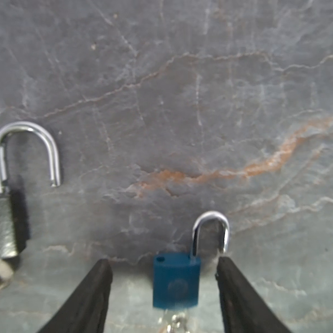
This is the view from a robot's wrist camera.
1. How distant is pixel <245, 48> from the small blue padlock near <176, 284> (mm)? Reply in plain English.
The distance separating the small blue padlock near <176, 284> and pixel <245, 48> is roughly 111mm.
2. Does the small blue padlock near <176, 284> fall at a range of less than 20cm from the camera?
Yes.
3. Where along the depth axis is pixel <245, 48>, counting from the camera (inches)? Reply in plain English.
Seen from the camera, pixel <245, 48> lies at a depth of 3.4in.
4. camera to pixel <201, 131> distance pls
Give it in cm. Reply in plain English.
Pixel <201, 131> is at a depth of 9.3cm.
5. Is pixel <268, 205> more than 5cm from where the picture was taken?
Yes.
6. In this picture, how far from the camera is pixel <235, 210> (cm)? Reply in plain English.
The distance from the camera to pixel <235, 210> is 10.2cm.
